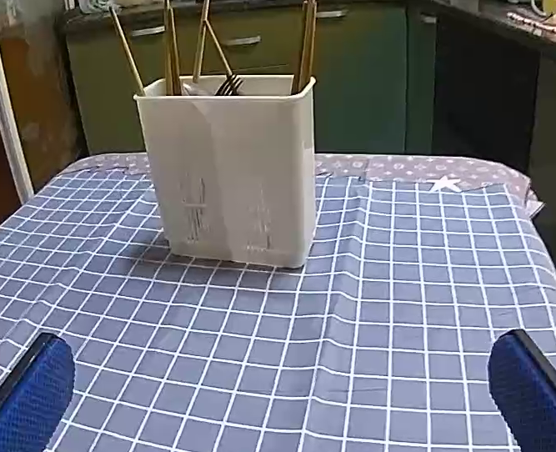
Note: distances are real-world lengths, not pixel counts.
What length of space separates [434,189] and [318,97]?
4.668 ft

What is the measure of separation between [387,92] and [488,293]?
164.1 centimetres

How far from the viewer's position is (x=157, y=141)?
418 mm

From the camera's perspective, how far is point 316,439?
298 millimetres

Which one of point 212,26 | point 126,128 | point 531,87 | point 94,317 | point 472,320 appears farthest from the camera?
point 126,128

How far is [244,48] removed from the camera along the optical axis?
1.78 metres

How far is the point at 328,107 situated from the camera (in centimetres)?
193.7

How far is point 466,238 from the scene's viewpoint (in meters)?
0.47

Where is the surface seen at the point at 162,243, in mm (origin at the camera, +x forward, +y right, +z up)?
(504, -115, -17)

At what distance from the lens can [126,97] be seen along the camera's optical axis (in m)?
1.83

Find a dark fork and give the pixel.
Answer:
[227, 83]

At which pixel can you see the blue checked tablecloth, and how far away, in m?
(280, 400), 0.328 m

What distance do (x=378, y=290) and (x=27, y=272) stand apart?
1.114 ft

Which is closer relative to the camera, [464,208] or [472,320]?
[472,320]

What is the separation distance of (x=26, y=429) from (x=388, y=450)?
9.82 inches

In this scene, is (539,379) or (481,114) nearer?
(539,379)

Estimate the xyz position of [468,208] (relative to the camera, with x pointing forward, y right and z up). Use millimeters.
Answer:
(520, 202, 17)

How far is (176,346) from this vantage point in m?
0.38

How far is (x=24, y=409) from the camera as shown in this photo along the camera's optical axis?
8.8 cm

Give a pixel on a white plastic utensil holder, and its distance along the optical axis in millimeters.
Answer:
[230,171], 415 millimeters
